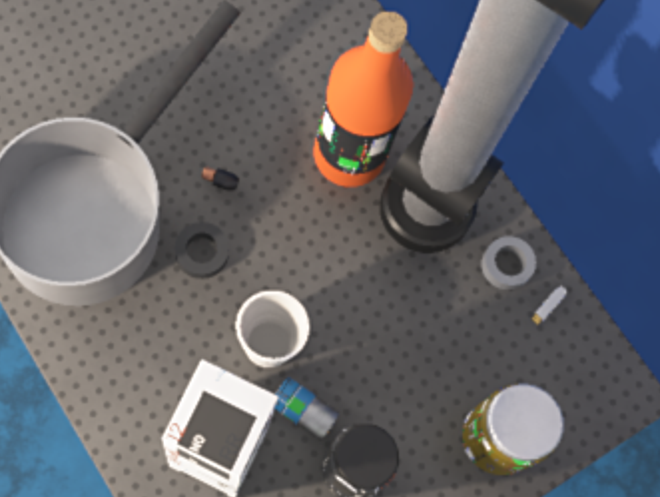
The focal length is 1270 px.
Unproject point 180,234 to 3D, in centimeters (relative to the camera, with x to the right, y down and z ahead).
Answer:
(-15.2, -1.4, 127.8)

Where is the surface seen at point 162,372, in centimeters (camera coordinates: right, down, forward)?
(-16.7, 12.3, 125.8)

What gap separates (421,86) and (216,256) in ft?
0.97

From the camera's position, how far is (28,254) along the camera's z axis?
4.177ft

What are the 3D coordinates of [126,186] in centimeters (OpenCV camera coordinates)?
(-21.1, -6.4, 130.2)

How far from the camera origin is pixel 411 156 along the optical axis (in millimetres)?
1180

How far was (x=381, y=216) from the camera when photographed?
1.31m

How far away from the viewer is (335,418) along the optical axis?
4.037 ft

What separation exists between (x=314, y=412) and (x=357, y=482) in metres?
0.11

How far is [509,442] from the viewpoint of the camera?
3.786ft

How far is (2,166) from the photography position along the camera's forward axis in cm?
122.3

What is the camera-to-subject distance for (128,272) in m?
1.22

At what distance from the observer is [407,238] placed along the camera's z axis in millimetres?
1286

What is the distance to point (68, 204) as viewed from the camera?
4.236ft

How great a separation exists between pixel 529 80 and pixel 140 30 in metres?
0.59

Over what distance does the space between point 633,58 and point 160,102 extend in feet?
1.67
